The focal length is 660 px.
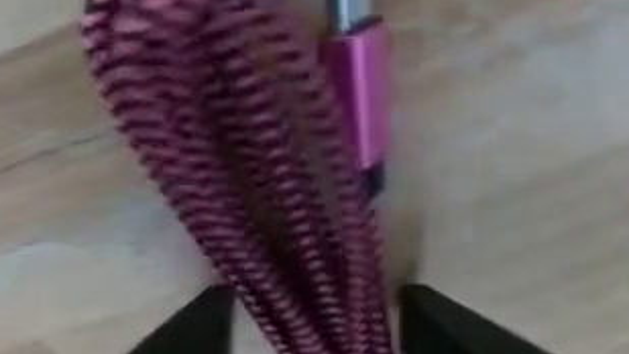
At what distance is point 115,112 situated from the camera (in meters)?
0.080

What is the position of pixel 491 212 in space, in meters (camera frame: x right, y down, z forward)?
(0.027, 0.006, 0.106)

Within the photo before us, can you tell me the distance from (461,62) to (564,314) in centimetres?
5.5

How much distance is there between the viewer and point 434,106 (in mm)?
95

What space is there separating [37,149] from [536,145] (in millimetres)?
72

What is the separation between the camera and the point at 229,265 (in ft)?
0.297

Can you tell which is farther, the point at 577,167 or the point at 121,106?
the point at 577,167

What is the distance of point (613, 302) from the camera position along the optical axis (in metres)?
0.119

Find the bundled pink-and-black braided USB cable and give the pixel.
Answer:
(265, 206)

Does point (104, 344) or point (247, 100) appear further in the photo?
point (104, 344)

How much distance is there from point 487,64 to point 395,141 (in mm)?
16

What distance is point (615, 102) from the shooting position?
0.097 metres

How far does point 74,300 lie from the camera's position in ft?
0.354

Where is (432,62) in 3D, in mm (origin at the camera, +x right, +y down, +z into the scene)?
(16, -15, 91)

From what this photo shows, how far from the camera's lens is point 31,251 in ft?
0.333

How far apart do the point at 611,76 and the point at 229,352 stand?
0.216 feet

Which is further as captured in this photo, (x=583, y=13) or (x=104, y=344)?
(x=104, y=344)

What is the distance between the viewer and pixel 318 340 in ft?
0.319
